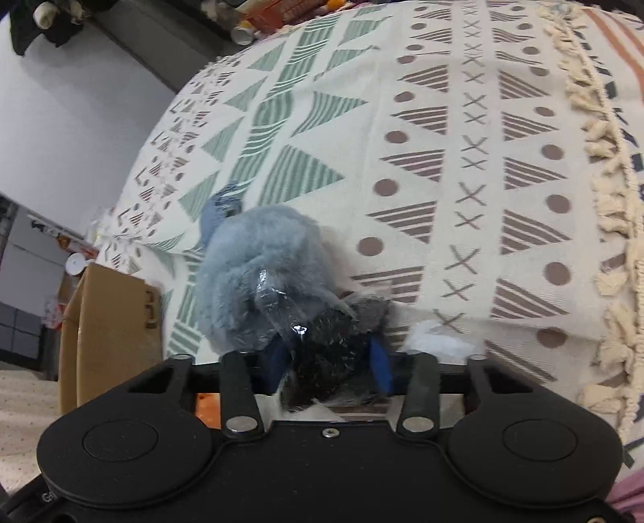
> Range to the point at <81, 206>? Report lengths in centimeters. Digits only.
100.5
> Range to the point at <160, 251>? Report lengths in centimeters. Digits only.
30.4
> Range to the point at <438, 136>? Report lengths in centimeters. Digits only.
20.0
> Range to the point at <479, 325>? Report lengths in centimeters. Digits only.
14.5
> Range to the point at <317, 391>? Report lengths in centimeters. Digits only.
12.4
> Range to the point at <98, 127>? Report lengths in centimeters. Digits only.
98.3
